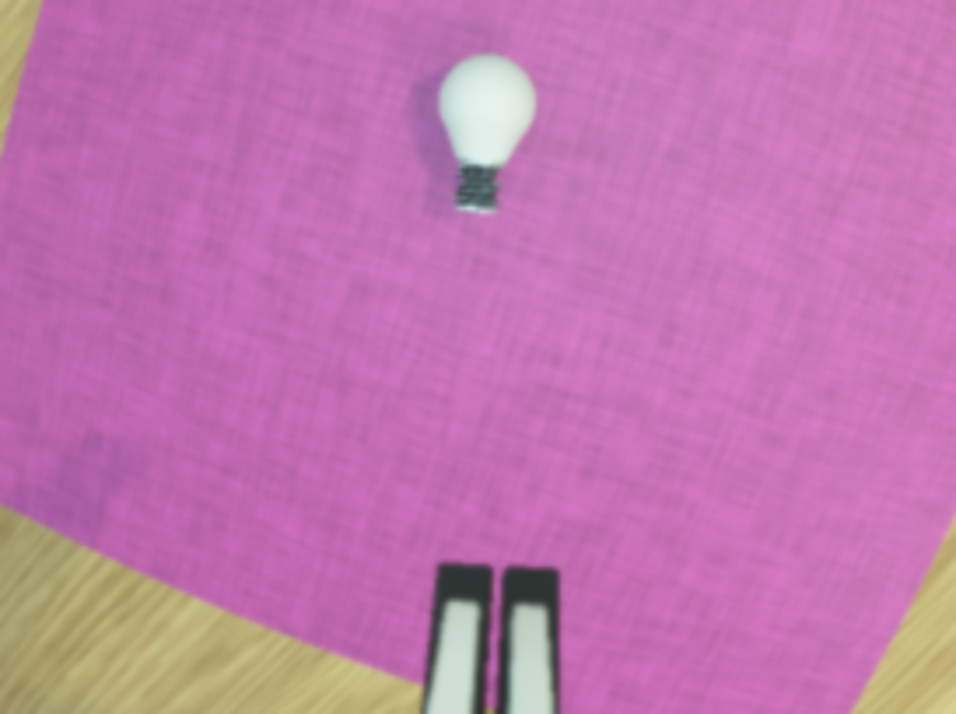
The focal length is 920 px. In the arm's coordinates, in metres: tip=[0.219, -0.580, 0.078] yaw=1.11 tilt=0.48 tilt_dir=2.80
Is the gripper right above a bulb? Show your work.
Bulb: pixel (485, 124)
Where the gripper would land: (543, 321)
Gap right in the image ≈ -0.017 m
Gap up in the image ≈ 0.057 m
Image right, in the arm's axes = (cos(yaw), sin(yaw)) = (cos(1.11), sin(1.11)) = (0.445, 0.896)
Image up, in the arm's axes = (-sin(yaw), cos(yaw)) = (-0.896, 0.445)
Move = gap right × image right + gap up × image up = -0.017 × (0.445, 0.896) + 0.057 × (-0.896, 0.445) = (-0.059, 0.010) m
Goal = tip + move = (0.219, -0.580) + (-0.059, 0.010) = (0.160, -0.570) m
Distance to move = √((-0.059)² + 0.010²) = 0.060 m
Lined up (within 0.02 m)? 0.060 ≥ 0.02, so no
